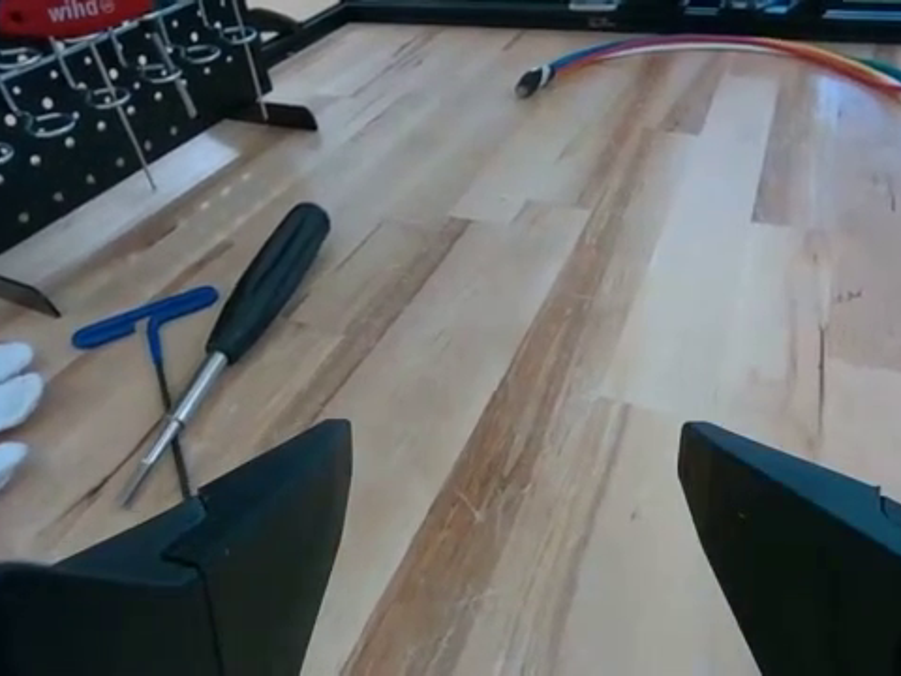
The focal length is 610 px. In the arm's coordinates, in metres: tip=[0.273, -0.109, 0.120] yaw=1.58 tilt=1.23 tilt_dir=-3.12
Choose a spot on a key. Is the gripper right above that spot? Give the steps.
Key: pixel (143, 323)
Spot straight below the gripper: below the image
Error right in the image ≈ -0.191 m
Error up in the image ≈ 0.197 m
Image right, in the arm's axes = (cos(yaw), sin(yaw)) = (cos(1.58), sin(1.58)) = (-0.009, 1.000)
Image up, in the arm's axes = (-sin(yaw), cos(yaw)) = (-1.000, -0.009)
Move = error right · image right + error up · image up = -0.191 · (-0.009, 1.000) + 0.197 · (-1.000, -0.009) = (-0.195, -0.193) m
New position = tip + move = (0.273, -0.109) + (-0.195, -0.193) = (0.078, -0.302) m
Length of the move = √((-0.195)² + (-0.193)²) = 0.274 m
Lined up (within 0.02 m)? 0.274 ≥ 0.02, so no
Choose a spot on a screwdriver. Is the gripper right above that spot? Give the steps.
Screwdriver: pixel (258, 301)
Spot straight below the gripper: below the image
Error right in the image ≈ -0.117 m
Error up in the image ≈ 0.185 m
Image right, in the arm's axes = (cos(yaw), sin(yaw)) = (cos(1.58), sin(1.58)) = (-0.009, 1.000)
Image up, in the arm's axes = (-sin(yaw), cos(yaw)) = (-1.000, -0.009)
Move = error right · image right + error up · image up = -0.117 · (-0.009, 1.000) + 0.185 · (-1.000, -0.009) = (-0.184, -0.119) m
New position = tip + move = (0.273, -0.109) + (-0.184, -0.119) = (0.089, -0.228) m
Length of the move = √((-0.184)² + (-0.119)²) = 0.219 m
Lined up (within 0.02 m)? 0.219 ≥ 0.02, so no
